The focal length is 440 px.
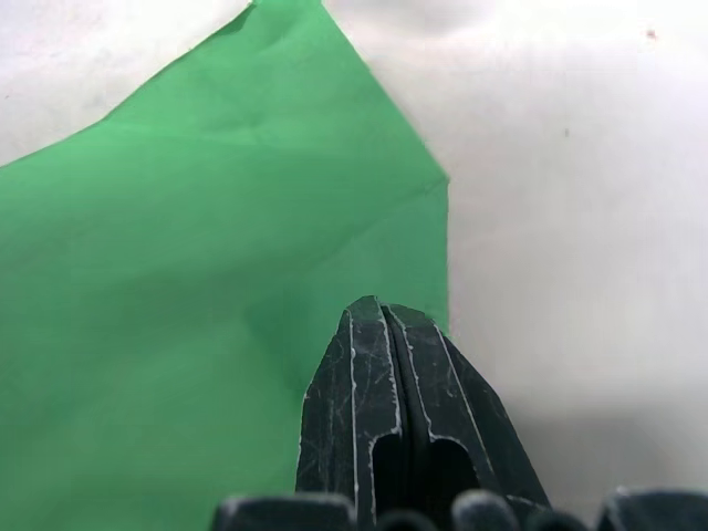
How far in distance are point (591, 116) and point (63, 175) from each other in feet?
0.589

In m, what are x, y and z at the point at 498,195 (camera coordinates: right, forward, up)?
(0.043, 0.128, 0.020)

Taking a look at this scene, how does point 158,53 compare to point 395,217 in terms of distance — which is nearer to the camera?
point 395,217

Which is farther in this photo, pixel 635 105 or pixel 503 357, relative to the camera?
pixel 635 105

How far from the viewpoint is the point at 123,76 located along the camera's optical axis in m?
0.166

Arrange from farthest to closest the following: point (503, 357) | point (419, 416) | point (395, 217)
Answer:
point (395, 217) > point (503, 357) > point (419, 416)

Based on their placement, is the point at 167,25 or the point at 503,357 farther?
the point at 167,25

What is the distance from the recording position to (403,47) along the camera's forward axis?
0.162 m

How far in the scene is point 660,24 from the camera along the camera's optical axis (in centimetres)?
16.7

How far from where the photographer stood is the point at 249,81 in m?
0.160

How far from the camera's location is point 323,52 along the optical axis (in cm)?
16.3

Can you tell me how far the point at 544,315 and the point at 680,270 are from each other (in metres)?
0.043

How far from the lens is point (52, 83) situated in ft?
0.543

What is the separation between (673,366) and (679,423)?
0.014 meters

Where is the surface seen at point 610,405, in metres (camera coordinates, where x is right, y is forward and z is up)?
(0.061, 0.101, -0.034)

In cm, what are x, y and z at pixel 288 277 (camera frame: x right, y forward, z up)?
(-1.8, 11.7, -0.4)

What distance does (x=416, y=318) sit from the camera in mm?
81

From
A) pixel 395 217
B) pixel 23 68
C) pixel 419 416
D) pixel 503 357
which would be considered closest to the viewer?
pixel 419 416

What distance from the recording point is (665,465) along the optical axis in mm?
95

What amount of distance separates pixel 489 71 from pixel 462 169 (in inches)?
1.91

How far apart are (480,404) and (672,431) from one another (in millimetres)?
67

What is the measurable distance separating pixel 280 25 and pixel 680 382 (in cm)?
17.8

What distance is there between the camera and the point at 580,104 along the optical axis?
14.7cm
